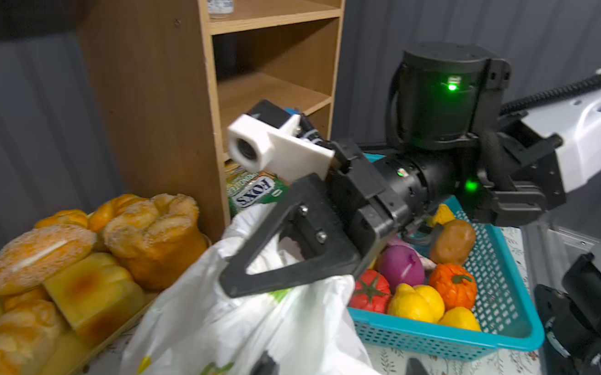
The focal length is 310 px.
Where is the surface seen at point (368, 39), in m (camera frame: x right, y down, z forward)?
(0.146, -0.289, 0.644)

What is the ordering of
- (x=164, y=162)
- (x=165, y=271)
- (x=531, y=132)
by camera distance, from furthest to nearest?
(x=164, y=162), (x=165, y=271), (x=531, y=132)

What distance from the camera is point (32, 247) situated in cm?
41.5

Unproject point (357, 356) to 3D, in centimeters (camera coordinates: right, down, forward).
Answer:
(3.3, 9.0, 16.9)

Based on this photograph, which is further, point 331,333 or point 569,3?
point 569,3

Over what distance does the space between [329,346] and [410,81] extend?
0.165m

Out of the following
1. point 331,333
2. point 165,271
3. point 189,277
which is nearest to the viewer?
point 331,333

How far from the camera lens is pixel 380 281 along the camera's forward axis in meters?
0.410

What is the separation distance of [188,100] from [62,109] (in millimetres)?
228

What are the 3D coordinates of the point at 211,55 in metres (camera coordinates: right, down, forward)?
(-0.097, -0.137, 0.366)

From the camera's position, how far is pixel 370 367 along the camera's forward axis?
0.553 ft

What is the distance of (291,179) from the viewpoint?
24.7 centimetres

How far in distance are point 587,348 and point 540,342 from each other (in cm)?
14.1

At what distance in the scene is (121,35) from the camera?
1.414ft

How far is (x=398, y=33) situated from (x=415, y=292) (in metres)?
0.479

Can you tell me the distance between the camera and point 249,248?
0.622ft

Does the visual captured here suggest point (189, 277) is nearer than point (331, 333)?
No

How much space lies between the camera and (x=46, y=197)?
0.522 meters

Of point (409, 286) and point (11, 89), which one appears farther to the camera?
point (11, 89)

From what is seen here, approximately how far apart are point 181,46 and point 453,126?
31.3cm

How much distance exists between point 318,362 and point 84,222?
0.520 m

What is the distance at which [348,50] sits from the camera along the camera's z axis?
2.213 feet

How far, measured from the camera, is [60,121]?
50.9 centimetres
